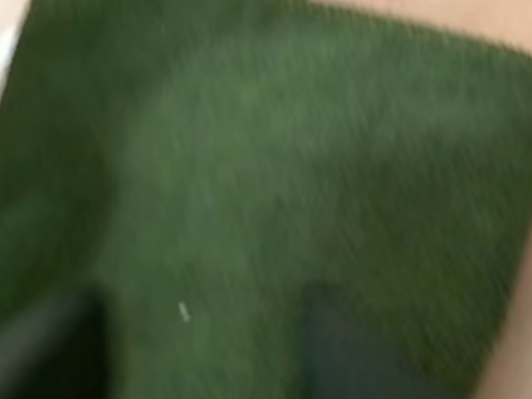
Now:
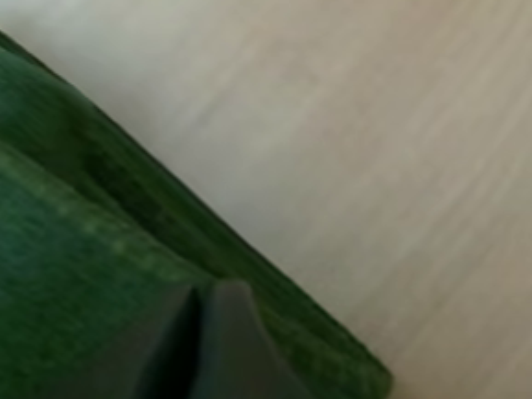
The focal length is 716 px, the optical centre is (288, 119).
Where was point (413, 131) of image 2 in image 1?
out of view
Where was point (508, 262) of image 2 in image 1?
out of view
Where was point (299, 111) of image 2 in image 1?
out of view
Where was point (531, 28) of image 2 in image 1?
out of view
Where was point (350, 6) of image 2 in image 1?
out of view
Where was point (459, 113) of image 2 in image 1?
out of view
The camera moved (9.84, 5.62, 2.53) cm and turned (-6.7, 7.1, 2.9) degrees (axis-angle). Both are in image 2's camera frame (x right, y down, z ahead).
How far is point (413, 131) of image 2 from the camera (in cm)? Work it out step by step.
In image 1: out of view, so can't triangulate
Depth: about 17.4 cm
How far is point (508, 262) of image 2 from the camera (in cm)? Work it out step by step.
In image 1: out of view, so can't triangulate
Depth: about 15.8 cm
